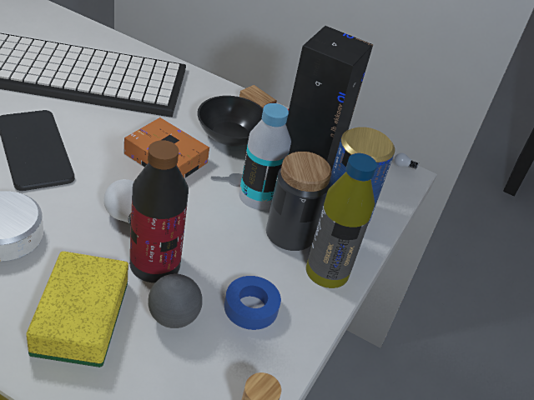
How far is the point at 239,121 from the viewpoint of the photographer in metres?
1.017

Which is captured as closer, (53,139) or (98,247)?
(98,247)

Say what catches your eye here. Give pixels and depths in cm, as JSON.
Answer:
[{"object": "box", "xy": [326, 92], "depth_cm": 85.3}, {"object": "bottle", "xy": [343, 223], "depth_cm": 74.4}]

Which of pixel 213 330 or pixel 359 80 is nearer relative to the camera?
pixel 213 330

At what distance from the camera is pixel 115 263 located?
74.2 cm

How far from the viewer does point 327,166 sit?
797 millimetres

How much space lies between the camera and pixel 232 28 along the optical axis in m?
1.493

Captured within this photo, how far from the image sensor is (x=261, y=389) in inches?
25.09

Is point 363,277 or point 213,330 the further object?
point 363,277

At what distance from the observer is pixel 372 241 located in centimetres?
88.3

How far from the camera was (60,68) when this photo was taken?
1026 mm

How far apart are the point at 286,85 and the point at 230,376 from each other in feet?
2.990

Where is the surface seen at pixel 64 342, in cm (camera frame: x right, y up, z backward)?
(-19.3, -13.6, -66.3)

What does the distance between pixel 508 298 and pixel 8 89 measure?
1.553 m

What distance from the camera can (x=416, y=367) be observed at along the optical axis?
5.867 feet

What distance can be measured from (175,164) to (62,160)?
0.866 feet

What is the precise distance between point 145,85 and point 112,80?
0.049 meters

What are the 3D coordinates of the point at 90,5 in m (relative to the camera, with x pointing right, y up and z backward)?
(-0.735, 0.812, -2.895)
